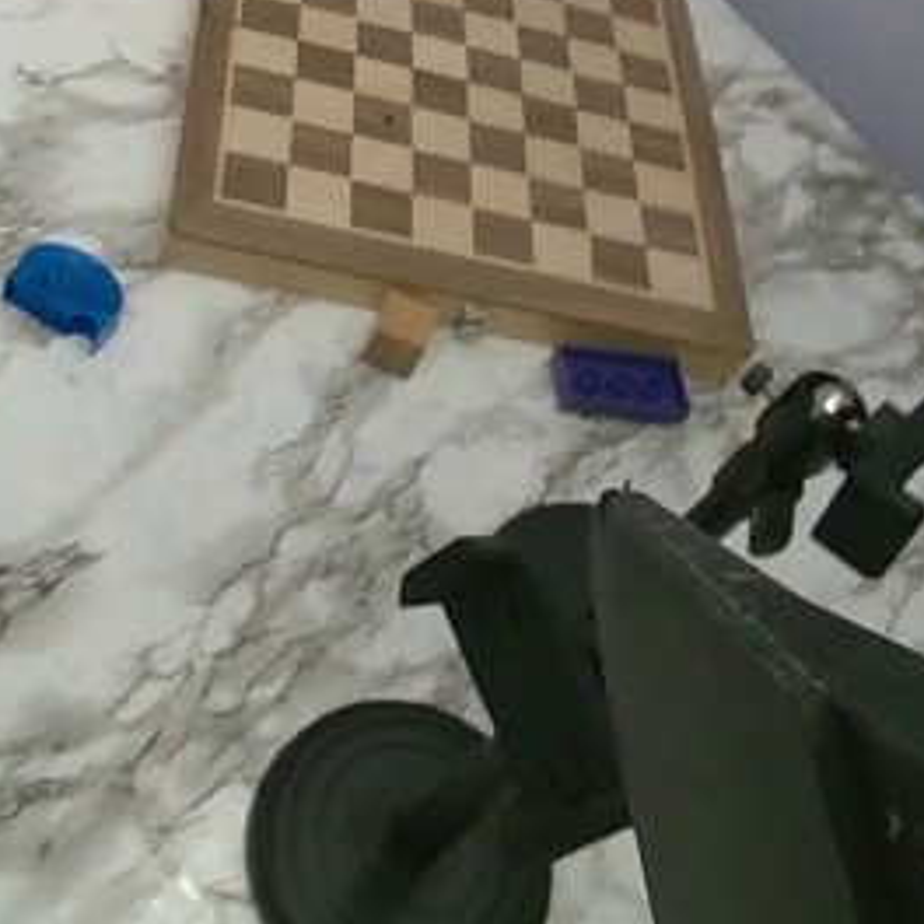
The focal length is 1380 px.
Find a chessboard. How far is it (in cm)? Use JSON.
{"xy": [442, 110], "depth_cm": 70.0}
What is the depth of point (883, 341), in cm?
72.9
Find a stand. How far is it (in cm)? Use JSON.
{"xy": [411, 831], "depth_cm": 46.9}
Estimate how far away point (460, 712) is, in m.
0.535
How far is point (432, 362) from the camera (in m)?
0.634
